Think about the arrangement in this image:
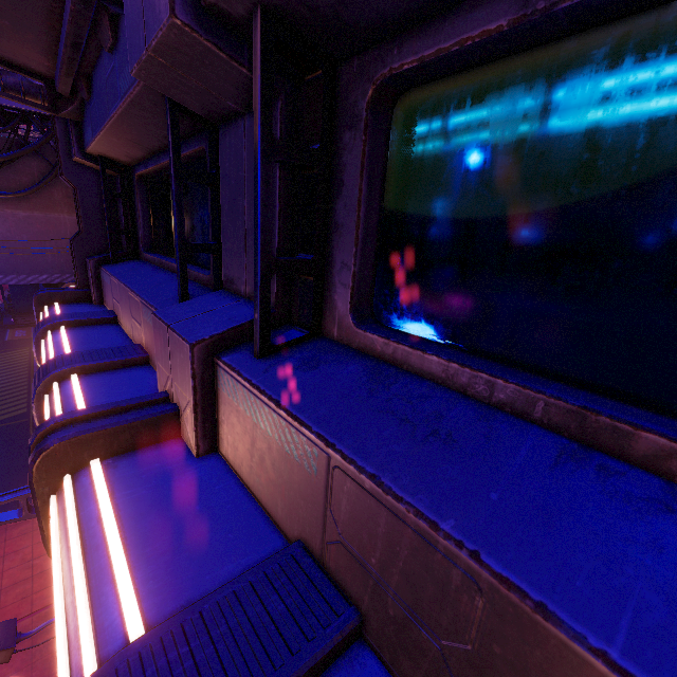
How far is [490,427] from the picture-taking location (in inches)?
47.1

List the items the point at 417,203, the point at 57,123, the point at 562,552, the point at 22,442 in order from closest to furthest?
1. the point at 562,552
2. the point at 417,203
3. the point at 57,123
4. the point at 22,442

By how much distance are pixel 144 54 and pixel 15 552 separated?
633 inches

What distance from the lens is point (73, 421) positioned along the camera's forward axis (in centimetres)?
209

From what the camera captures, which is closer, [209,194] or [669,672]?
[669,672]

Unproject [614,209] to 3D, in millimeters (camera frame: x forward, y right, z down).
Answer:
(1081, 880, -410)

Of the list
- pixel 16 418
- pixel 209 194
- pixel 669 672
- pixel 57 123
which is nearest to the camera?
pixel 669 672

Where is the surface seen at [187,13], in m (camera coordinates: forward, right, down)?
(1.51, -0.67, -1.45)

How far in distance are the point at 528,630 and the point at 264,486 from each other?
125 cm

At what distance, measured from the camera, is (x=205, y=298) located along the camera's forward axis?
2.64 meters

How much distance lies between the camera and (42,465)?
1.86 metres

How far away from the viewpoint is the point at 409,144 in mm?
1618

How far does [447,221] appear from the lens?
152cm

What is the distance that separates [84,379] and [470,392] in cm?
329

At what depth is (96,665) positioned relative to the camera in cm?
113

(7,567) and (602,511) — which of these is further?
(7,567)

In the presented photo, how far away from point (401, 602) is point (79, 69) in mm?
5553

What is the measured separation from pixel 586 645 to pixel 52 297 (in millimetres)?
7243

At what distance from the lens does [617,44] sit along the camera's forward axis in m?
1.02

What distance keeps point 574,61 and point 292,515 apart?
200 cm

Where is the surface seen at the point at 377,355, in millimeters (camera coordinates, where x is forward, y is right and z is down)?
(1728, 197, 89)

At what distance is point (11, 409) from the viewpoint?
1975 centimetres

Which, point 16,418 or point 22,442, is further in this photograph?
point 16,418
